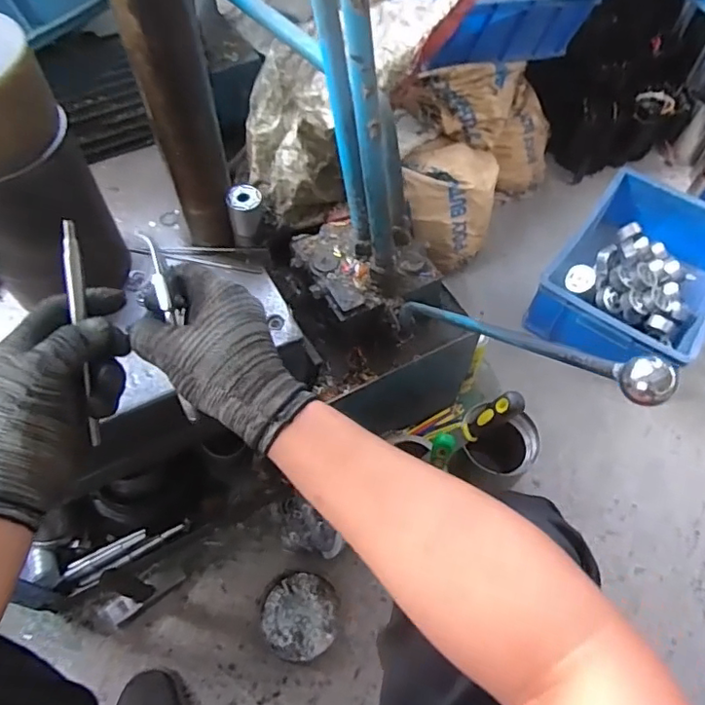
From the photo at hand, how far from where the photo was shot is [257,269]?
0.647m

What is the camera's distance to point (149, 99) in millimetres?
501

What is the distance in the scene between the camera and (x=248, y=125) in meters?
0.796

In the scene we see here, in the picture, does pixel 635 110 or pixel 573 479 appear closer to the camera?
pixel 573 479

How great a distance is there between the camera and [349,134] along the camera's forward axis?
60.2 centimetres

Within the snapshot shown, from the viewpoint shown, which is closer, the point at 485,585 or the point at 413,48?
the point at 485,585

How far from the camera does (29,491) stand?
1.158ft

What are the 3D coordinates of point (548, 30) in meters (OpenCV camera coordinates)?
(0.391, -0.641, 1.103)

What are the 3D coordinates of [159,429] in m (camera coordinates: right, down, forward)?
(-0.225, 0.090, 0.646)

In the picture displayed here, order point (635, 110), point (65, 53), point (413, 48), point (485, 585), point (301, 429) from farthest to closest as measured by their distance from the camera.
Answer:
point (635, 110), point (65, 53), point (413, 48), point (301, 429), point (485, 585)

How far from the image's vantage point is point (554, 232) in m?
1.259

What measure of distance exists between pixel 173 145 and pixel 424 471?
0.400m

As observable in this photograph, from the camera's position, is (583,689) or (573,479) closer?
(583,689)

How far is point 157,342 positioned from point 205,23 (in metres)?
0.754

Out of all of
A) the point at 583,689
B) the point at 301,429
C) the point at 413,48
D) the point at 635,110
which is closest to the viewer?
the point at 583,689

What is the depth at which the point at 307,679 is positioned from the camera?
801mm

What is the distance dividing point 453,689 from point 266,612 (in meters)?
0.519

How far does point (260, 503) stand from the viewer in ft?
2.883

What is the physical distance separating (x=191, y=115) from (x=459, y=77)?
27.62 inches

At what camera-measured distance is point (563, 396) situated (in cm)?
102.6

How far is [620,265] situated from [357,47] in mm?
749

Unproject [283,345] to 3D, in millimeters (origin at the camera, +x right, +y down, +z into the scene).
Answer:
(-74, -8, 594)

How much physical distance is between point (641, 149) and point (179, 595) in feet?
4.645
